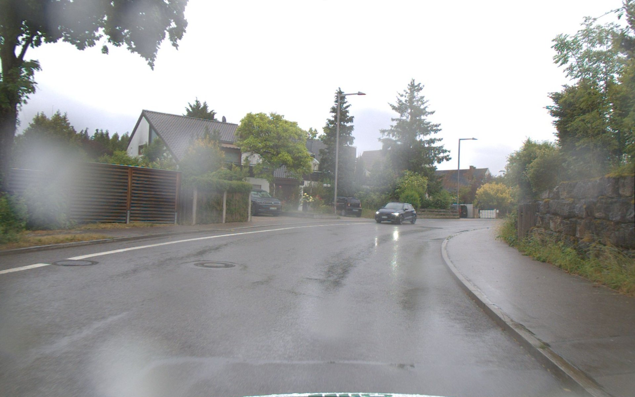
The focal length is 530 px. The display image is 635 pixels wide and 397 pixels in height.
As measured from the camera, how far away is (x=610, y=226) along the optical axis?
33.8 ft

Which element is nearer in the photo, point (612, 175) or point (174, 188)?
point (612, 175)

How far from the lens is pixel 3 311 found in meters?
6.28

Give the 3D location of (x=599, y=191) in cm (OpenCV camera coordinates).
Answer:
(586, -8, 1130)

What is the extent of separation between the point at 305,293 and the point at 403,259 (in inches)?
243

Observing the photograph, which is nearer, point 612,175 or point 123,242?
point 612,175

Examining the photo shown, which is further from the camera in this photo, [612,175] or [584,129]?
[584,129]

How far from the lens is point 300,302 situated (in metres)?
7.56

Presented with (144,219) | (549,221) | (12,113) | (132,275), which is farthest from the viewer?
(144,219)

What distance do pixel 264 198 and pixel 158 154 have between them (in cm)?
775

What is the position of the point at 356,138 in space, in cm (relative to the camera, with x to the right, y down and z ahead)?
(315, -505, 4968)

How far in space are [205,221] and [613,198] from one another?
1709 centimetres

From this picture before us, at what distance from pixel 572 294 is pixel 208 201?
59.1 ft

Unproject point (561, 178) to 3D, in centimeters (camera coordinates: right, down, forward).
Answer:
(699, -48, 1563)

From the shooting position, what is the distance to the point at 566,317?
6.60 metres

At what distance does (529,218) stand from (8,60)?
1404 cm

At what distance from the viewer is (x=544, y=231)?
14439 millimetres

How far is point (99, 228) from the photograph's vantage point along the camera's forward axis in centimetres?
1778

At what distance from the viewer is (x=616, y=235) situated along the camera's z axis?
9920 millimetres

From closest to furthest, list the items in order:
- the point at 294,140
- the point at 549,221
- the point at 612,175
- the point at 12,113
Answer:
the point at 612,175
the point at 12,113
the point at 549,221
the point at 294,140

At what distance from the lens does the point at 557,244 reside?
11928 mm

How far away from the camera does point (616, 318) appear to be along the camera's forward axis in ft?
21.5

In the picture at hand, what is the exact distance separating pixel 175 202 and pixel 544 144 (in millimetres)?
14328
